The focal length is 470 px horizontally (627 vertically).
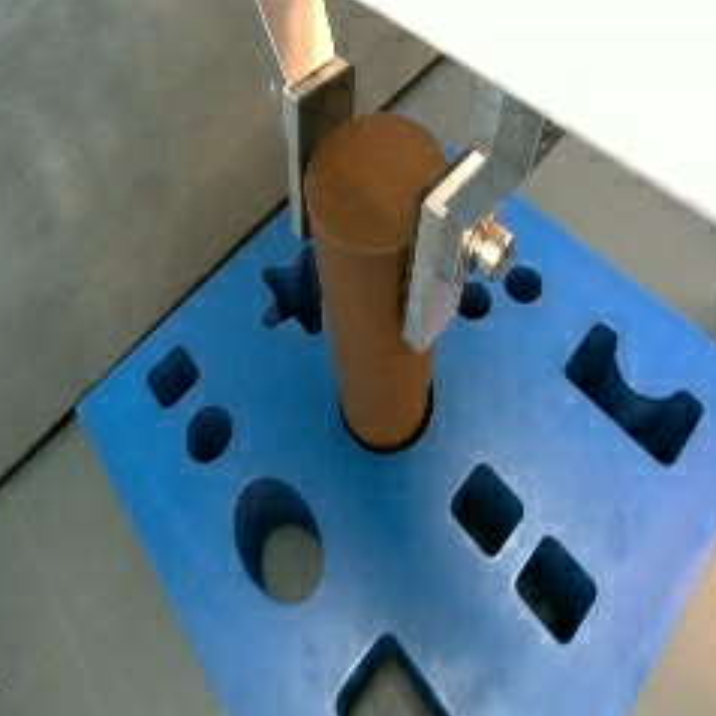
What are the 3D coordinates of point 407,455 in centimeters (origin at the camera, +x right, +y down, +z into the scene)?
(2.1, 3.2, 20.6)

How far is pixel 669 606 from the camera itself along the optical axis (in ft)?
0.57

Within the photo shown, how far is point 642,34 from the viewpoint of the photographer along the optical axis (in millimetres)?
62

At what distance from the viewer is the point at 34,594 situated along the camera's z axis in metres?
0.24

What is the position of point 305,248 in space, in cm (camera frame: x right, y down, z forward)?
(-2.9, -4.6, 26.1)

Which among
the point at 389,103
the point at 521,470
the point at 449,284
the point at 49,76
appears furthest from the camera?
the point at 389,103

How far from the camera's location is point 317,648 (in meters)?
0.18

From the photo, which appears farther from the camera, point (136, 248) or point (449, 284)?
point (136, 248)

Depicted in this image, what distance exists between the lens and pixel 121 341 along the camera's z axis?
0.961ft

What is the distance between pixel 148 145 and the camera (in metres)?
0.29

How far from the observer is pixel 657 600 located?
0.576 feet

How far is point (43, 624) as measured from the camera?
235 millimetres

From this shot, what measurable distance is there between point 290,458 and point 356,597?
53 mm

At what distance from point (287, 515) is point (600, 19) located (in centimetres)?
20.7

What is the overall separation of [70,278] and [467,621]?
0.860 ft

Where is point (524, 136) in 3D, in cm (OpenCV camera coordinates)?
(3.6, -3.6, 10.3)

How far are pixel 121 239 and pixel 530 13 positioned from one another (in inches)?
11.10

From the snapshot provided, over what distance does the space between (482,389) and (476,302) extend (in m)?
0.05

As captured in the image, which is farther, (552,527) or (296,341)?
(296,341)

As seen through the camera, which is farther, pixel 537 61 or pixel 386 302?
pixel 386 302

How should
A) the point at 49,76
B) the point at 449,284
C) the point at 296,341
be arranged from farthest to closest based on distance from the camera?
the point at 49,76 → the point at 296,341 → the point at 449,284

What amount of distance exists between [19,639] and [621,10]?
30.4 cm

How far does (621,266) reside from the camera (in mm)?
303
